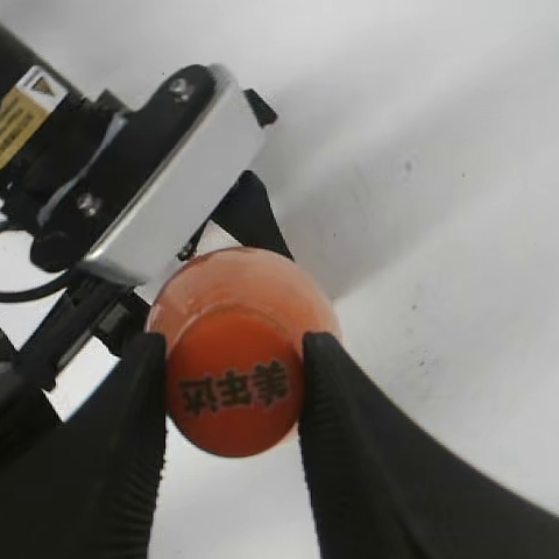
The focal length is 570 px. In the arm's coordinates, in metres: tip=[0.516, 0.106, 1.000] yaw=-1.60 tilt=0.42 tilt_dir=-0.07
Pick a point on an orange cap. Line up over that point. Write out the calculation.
Orange cap: pixel (233, 397)
Spot straight below the gripper: (236, 378)
Offset right in the picture ≈ -0.001 m
Offset up in the picture ≈ -0.003 m
Picture right, in the arm's axes = (cos(yaw), sin(yaw)) = (cos(-1.60), sin(-1.60)) = (-0.029, -1.000)
Picture up, in the arm's axes = (-sin(yaw), cos(yaw)) = (1.000, -0.029)
Move = offset right · picture right + offset up · picture up = -0.001 · (-0.029, -1.000) + (-0.003) · (1.000, -0.029) = (-0.003, 0.001) m
New position = tip + move = (0.516, 0.106) + (-0.003, 0.001) = (0.513, 0.107) m
Distance to move = √((-0.003)² + 0.001²) = 0.003 m
Lined up before the move (within 0.02 m)? 0.003 < 0.02, so yes
